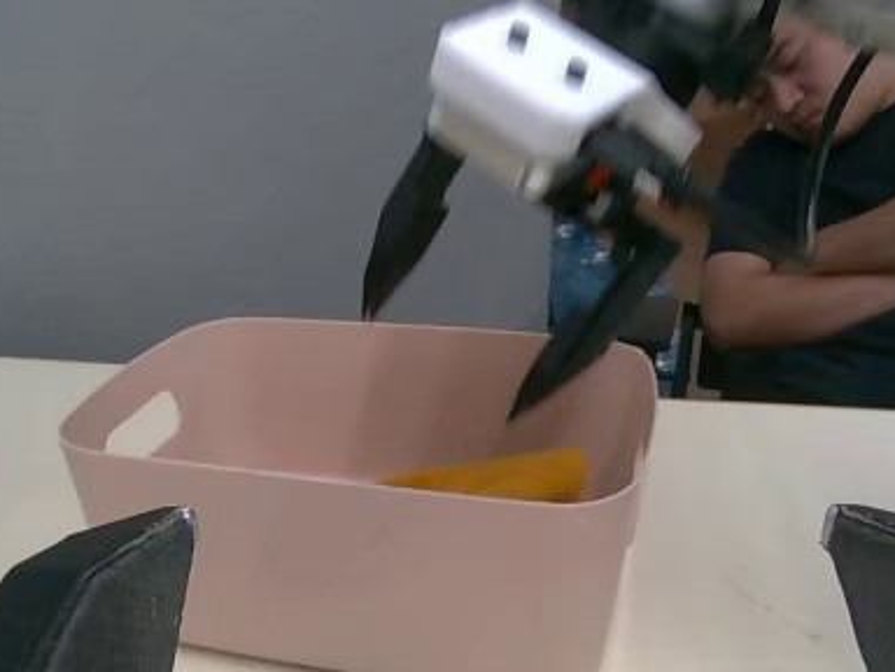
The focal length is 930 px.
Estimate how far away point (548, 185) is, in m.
0.26
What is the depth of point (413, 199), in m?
0.32
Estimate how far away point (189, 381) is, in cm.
47.1
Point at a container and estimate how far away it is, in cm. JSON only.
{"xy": [362, 407], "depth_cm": 48.0}
